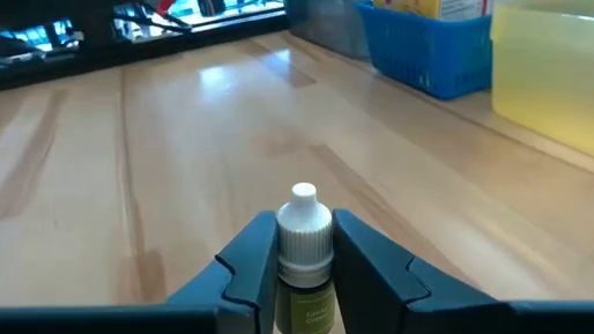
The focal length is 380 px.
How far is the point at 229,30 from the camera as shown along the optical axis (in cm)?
47.9

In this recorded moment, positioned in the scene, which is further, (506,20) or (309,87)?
(309,87)

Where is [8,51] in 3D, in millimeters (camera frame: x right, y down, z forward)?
(-340, -136, 420)

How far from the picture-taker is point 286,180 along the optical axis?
8.21 inches

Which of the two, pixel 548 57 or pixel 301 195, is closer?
pixel 301 195

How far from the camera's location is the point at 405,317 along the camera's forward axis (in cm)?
6.2

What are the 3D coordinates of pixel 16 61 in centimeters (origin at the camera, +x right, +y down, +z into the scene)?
(-32.2, -12.1, 40.9)

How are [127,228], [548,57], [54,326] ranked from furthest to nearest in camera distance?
[548,57], [127,228], [54,326]

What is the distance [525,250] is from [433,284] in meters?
0.109

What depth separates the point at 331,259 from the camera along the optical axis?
0.099 metres

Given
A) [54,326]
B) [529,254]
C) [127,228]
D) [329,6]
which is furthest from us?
[329,6]

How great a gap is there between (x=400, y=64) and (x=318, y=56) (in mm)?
122

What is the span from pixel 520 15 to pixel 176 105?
0.825 feet

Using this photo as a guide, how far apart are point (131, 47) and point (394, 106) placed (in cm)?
33.3

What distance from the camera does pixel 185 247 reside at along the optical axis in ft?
0.556

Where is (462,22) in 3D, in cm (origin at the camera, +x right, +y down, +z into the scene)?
(10.4, -9.1, 24.3)

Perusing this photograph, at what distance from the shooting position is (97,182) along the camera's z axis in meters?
0.224

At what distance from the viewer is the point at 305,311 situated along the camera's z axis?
10.2cm

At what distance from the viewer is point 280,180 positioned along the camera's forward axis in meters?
0.209

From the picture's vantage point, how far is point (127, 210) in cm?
19.6

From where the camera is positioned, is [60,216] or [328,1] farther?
[328,1]

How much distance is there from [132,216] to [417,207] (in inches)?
5.66

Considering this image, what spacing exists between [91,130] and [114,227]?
0.142 metres
